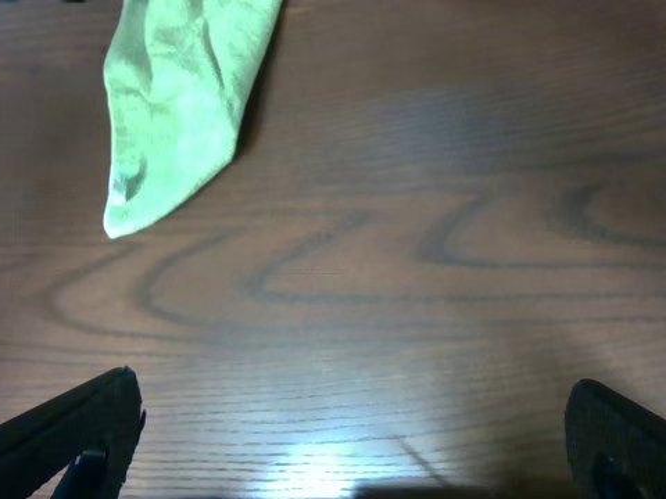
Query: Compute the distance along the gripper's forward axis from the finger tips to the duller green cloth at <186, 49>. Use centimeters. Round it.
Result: roughly 30 cm
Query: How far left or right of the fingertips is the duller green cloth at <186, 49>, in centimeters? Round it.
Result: left 13 cm
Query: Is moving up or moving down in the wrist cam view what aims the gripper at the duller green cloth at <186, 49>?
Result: up
